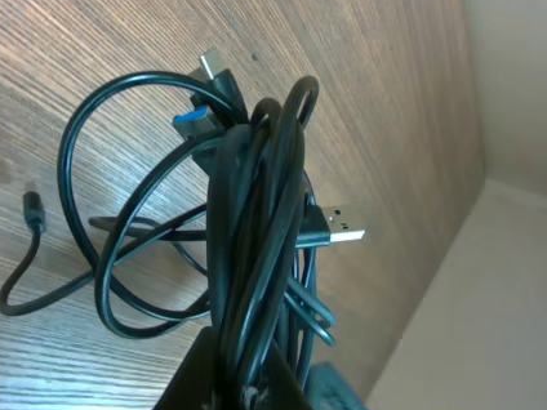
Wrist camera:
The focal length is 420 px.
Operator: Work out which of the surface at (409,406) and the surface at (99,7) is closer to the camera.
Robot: the surface at (99,7)
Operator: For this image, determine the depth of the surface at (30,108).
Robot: 199 mm
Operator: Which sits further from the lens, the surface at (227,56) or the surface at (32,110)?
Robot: the surface at (227,56)
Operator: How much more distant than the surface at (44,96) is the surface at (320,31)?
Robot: 143 mm
